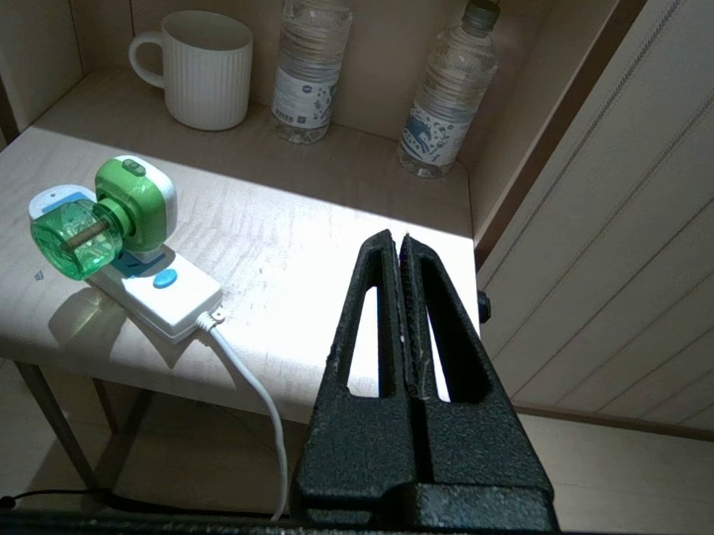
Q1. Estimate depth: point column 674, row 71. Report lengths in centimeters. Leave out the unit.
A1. 49.7

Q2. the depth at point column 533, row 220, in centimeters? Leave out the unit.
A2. 65.5

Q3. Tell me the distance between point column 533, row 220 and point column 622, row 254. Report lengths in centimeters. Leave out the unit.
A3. 15.2

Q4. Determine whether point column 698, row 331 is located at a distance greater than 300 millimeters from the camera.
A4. Yes

